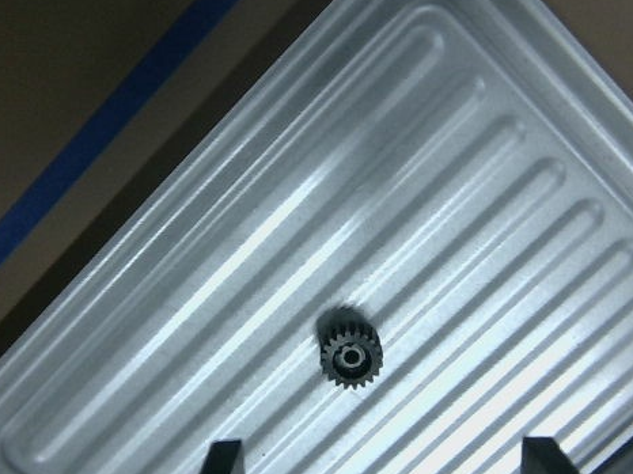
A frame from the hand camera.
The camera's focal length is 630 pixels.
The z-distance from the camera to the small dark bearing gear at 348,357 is 8.8 in.
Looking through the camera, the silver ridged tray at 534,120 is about 8.3 in away.
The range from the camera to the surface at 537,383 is 9.1 in.
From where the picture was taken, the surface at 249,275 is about 8.7 in away.
